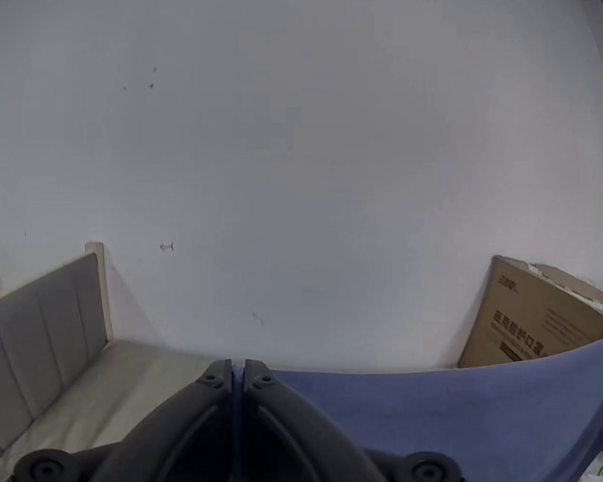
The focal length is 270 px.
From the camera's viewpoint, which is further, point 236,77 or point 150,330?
point 150,330

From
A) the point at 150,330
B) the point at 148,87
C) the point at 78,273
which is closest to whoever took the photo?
the point at 78,273

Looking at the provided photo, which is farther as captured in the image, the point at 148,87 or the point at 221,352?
the point at 221,352

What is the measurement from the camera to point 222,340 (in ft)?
3.010

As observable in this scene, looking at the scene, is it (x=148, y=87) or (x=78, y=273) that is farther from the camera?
(x=148, y=87)

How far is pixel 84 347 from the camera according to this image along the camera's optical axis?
0.644 m

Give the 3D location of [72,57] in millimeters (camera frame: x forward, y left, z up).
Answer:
(613, 818, 732)

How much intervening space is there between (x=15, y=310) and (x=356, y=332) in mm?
1062

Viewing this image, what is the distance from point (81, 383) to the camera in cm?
56.8

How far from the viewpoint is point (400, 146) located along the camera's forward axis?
0.832 metres

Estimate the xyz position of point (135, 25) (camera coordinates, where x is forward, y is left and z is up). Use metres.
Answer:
(0.632, 0.529, 0.785)

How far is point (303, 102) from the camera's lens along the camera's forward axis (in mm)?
774

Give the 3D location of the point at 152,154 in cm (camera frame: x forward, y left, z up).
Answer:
(75.4, 46.7, 28.7)

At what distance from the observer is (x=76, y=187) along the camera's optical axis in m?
0.735

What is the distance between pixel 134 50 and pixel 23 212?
0.826 m

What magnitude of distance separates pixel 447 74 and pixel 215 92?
2.676 ft

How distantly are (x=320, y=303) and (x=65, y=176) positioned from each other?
105.4 centimetres

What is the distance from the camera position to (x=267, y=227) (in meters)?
0.848

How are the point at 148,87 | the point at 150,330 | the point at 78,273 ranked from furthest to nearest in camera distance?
the point at 150,330
the point at 148,87
the point at 78,273

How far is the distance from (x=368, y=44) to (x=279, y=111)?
0.398m

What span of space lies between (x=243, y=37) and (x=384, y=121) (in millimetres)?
524

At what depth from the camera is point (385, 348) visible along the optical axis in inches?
39.08

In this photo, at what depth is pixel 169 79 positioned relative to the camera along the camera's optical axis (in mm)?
704
